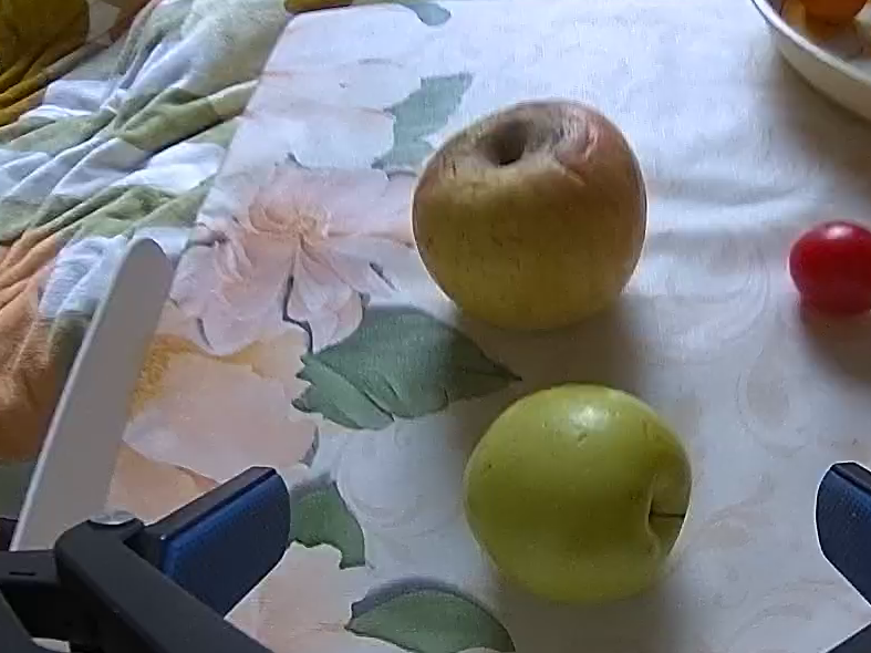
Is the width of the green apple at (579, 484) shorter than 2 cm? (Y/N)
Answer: N
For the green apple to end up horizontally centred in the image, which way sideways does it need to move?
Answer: left
